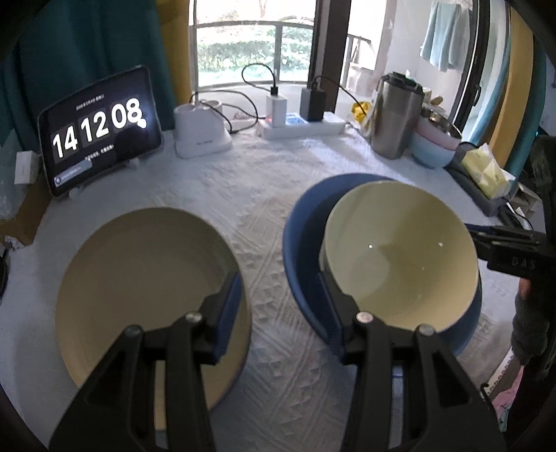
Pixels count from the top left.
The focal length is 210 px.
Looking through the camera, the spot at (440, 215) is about 5.5 in away.
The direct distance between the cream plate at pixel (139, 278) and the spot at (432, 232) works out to 10.7 in.
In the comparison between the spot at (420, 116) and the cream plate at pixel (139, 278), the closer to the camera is the cream plate at pixel (139, 278).
